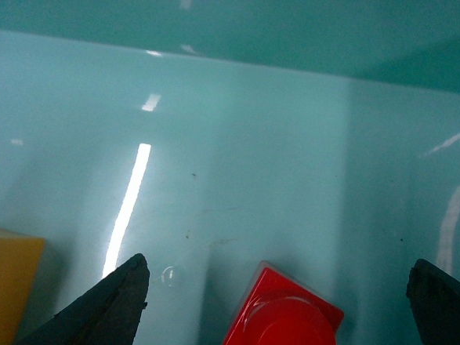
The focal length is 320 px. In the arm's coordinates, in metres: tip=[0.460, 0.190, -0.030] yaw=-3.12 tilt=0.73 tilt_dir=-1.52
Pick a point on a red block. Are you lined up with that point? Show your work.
Red block: at (283, 333)
Going straight down, the gripper lands at: (273, 266)
Error right in the image ~ 0.002 m
Error up in the image ~ -0.017 m
Image right, in the arm's axes = (cos(yaw), sin(yaw)) = (cos(-3.12), sin(-3.12)) = (-1.000, -0.022)
Image up, in the arm's axes = (-sin(yaw), cos(yaw)) = (0.022, -1.000)
Move = error right * image right + error up * image up = 0.002 * (-1.000, -0.022) + (-0.017) * (0.022, -1.000) = (-0.002, 0.017) m
Goal = tip + move = (0.460, 0.190) + (-0.002, 0.017) = (0.458, 0.207) m
Distance to move = sqrt((-0.002)**2 + 0.017**2) = 0.017 m
Lined up (within 0.02 m)? 0.017 < 0.02, so yes
